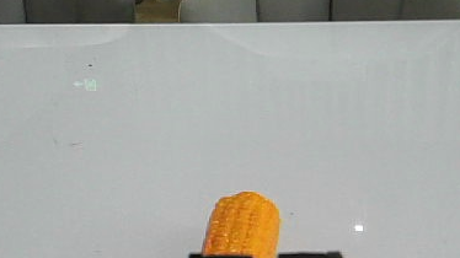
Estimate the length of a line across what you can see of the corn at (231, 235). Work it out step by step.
Physical span: about 4.4 cm
Endpoints: (206, 229), (277, 247)
Span in the image = sqrt((277 - 206)^2 + (247 - 229)^2) = 73 px
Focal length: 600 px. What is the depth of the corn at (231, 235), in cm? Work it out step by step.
Distance = focal length * physical span / span in the image = 600 * 4.4 / 73 = 36.2 cm
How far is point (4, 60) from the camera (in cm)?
79.2
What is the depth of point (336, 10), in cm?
104.1
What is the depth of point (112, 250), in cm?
42.0
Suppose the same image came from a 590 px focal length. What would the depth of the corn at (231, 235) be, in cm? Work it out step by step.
Distance = focal length * physical span / span in the image = 590 * 4.4 / 73 = 35.6 cm
